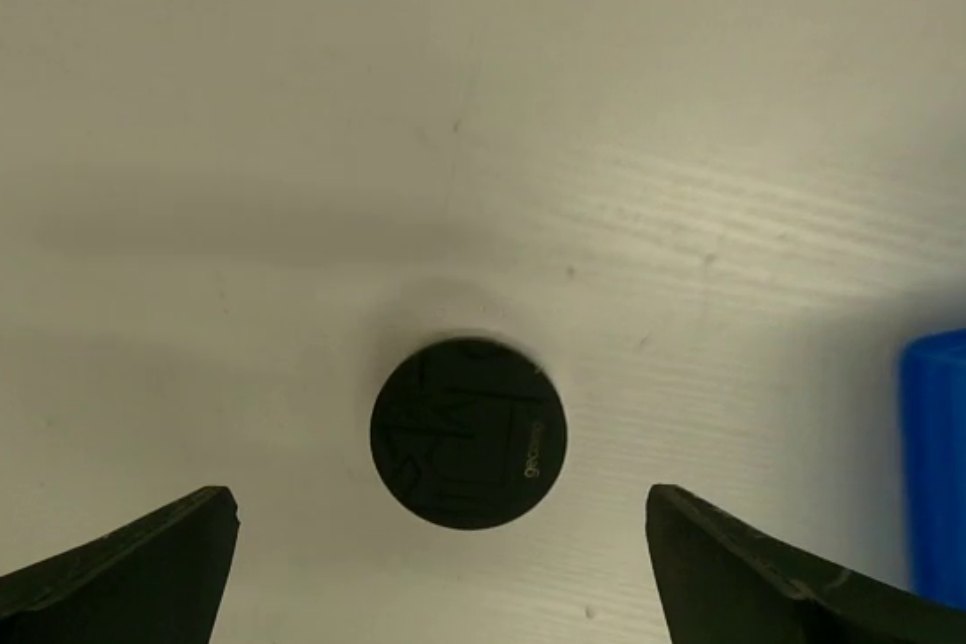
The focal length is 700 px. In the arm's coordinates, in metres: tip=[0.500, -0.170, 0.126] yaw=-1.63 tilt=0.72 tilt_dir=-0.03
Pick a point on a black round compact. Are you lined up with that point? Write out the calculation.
Black round compact: pixel (467, 421)
Going straight down, the gripper lands at: (450, 433)
Error right in the picture ~ 0.006 m
Error up in the picture ~ 0.004 m
Picture right, in the arm's axes = (cos(yaw), sin(yaw)) = (cos(-1.63), sin(-1.63)) = (-0.059, -0.998)
Picture up, in the arm's axes = (-sin(yaw), cos(yaw)) = (0.998, -0.059)
Move = error right * picture right + error up * picture up = 0.006 * (-0.059, -0.998) + 0.004 * (0.998, -0.059) = (0.004, -0.006) m
New position = tip + move = (0.500, -0.170) + (0.004, -0.006) = (0.504, -0.176) m
Distance to move = sqrt(0.004**2 + (-0.006)**2) = 0.007 m
Lined up (within 0.02 m)? 0.007 < 0.02, so yes
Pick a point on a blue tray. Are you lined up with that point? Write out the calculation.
Blue tray: pixel (959, 376)
Going straight down, the gripper lands at: (450, 433)
Error right in the picture ~ 0.169 m
Error up in the picture ~ 0.016 m
Picture right, in the arm's axes = (cos(yaw), sin(yaw)) = (cos(-1.63), sin(-1.63)) = (-0.059, -0.998)
Picture up, in the arm's axes = (-sin(yaw), cos(yaw)) = (0.998, -0.059)
Move = error right * picture right + error up * picture up = 0.169 * (-0.059, -0.998) + 0.016 * (0.998, -0.059) = (0.006, -0.170) m
New position = tip + move = (0.500, -0.170) + (0.006, -0.170) = (0.506, -0.340) m
Distance to move = sqrt(0.006**2 + (-0.170)**2) = 0.170 m
Lined up (within 0.02 m)? 0.170 >= 0.02, so no
